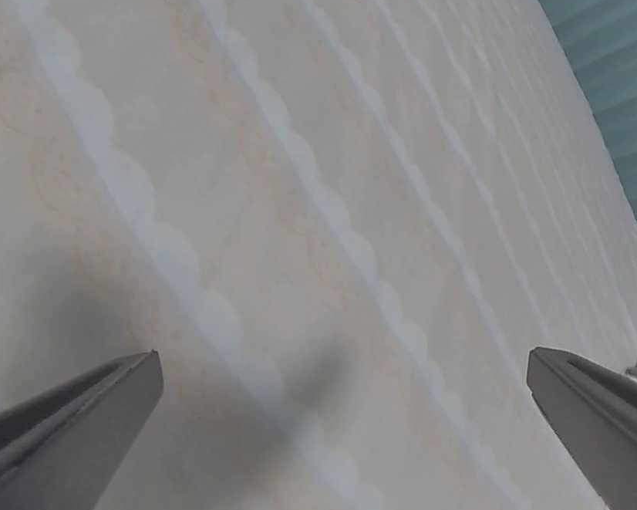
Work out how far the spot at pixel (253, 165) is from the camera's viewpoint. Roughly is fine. approximately 166 mm
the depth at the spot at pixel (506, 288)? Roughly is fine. approximately 303 mm
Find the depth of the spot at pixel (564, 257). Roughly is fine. approximately 429 mm
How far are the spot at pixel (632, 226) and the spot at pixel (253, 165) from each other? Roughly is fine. approximately 1236 mm
